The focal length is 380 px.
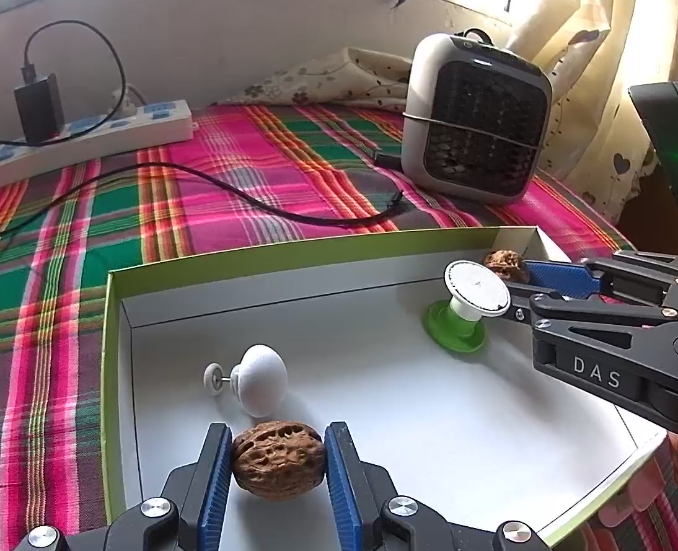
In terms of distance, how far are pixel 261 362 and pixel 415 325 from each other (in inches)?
3.44

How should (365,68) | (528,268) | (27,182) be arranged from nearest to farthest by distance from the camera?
(528,268) → (27,182) → (365,68)

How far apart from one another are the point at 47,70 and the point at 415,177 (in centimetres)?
46.0

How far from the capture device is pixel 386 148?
375 millimetres

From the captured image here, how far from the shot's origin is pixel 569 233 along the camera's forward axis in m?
0.320

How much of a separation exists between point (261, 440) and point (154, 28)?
49.9 centimetres

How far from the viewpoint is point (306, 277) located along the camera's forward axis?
177 mm

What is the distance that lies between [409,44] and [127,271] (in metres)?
0.562

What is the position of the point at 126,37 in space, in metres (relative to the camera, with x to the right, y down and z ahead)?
(-0.245, -0.318, 0.362)

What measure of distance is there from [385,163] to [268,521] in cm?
29.6

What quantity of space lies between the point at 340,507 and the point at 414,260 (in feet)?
0.451

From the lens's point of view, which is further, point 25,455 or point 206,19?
point 206,19

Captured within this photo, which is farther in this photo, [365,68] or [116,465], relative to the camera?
[365,68]

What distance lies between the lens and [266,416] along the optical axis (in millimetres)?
135

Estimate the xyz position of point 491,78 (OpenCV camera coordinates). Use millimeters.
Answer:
(117, -148, 242)

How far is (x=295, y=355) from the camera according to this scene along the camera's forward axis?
0.523 feet

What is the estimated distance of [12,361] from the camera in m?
0.129

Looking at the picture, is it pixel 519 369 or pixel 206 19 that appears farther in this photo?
pixel 206 19

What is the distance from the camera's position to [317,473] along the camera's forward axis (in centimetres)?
10.2

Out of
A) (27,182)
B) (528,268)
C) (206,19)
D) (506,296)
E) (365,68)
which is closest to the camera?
(506,296)

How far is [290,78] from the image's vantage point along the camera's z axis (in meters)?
0.442

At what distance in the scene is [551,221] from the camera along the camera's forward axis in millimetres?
328

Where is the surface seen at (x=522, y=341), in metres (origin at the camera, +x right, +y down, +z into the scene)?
(0.101, 0.032, 0.191)
